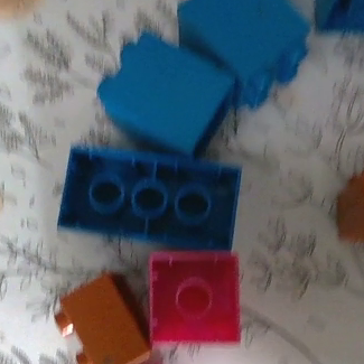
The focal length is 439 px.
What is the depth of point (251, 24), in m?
0.156
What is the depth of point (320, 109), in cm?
18.3
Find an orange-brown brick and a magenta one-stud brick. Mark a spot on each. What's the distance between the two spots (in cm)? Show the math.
Orange-brown brick: pixel (103, 324), depth ≈ 14.5 cm
Magenta one-stud brick: pixel (194, 296), depth ≈ 15.4 cm
Gap in the image plane ≈ 3.2 cm
Depth gap = 15.4 - 14.5 = 0.9 cm
Straight-line distance = sqrt(gap in the image plane^2 + depth gap^2) = sqrt(3.2^2 + 0.9^2) = 3.3 cm
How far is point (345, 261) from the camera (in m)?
0.174
